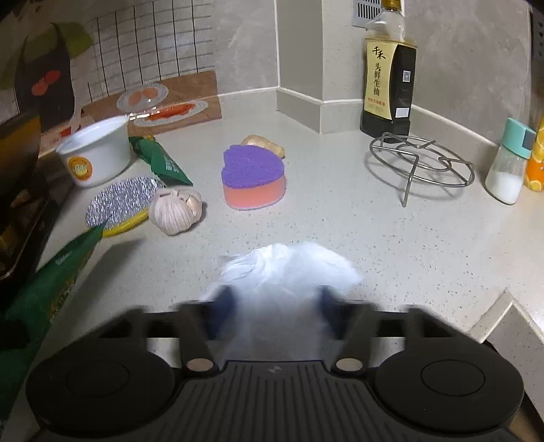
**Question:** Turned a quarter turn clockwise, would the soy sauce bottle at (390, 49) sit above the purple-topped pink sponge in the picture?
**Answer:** no

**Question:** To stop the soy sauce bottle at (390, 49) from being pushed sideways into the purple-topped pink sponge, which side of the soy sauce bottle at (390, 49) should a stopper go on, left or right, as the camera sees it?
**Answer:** left

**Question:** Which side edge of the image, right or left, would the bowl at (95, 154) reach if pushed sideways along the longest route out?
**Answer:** right

